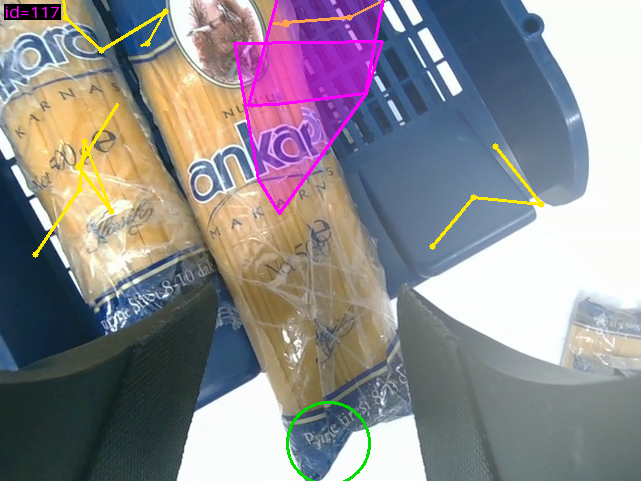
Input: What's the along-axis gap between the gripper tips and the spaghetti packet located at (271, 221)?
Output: 2.4 centimetres in the pointing direction.
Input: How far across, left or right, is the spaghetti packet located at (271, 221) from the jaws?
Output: My estimate is 1.3 centimetres to the left.
